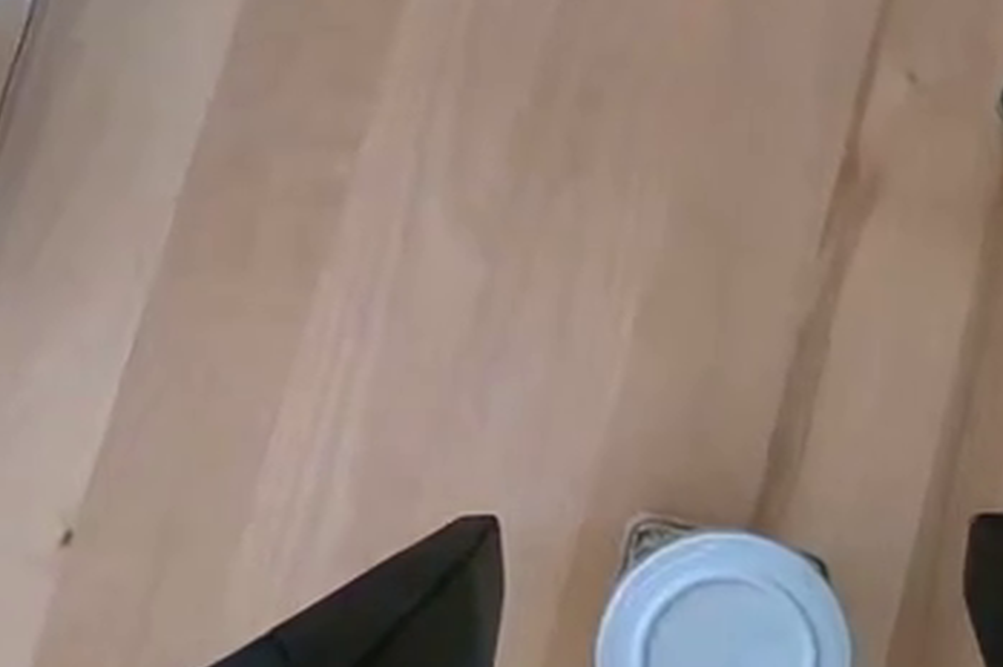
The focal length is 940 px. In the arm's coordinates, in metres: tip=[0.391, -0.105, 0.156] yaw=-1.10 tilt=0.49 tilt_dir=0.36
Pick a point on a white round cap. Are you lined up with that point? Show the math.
White round cap: at (725, 631)
Going straight down, the gripper lands at: (682, 559)
Gap right in the picture ~ 0.008 m
Gap up in the picture ~ -0.013 m
Picture right, in the arm's axes = (cos(yaw), sin(yaw)) = (cos(-1.10), sin(-1.10)) = (0.454, -0.891)
Picture up, in the arm's axes = (-sin(yaw), cos(yaw)) = (0.891, 0.454)
Move = gap right * picture right + gap up * picture up = 0.008 * (0.454, -0.891) + (-0.013) * (0.891, 0.454) = (-0.008, -0.013) m
Goal = tip + move = (0.391, -0.105) + (-0.008, -0.013) = (0.383, -0.118) m
Distance to move = sqrt((-0.008)**2 + (-0.013)**2) = 0.015 m
Lined up (within 0.02 m)? 0.015 < 0.02, so yes
